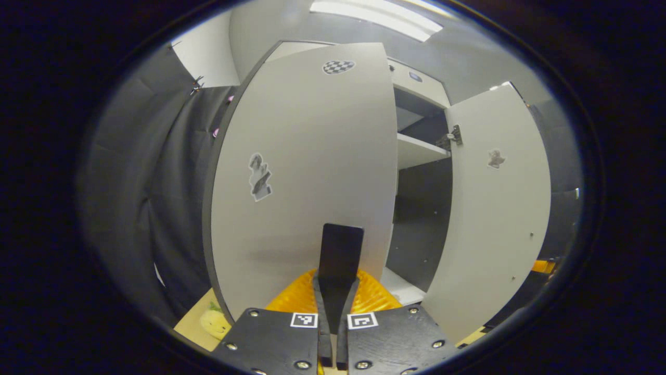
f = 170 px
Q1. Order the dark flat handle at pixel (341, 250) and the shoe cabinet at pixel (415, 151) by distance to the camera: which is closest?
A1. dark flat handle

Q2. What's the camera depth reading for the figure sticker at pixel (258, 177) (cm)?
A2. 18.3

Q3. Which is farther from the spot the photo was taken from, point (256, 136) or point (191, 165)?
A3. point (191, 165)

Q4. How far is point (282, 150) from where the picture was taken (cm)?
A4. 18.3

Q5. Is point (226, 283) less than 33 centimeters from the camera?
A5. yes

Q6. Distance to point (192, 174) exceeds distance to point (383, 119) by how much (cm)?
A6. 40.0

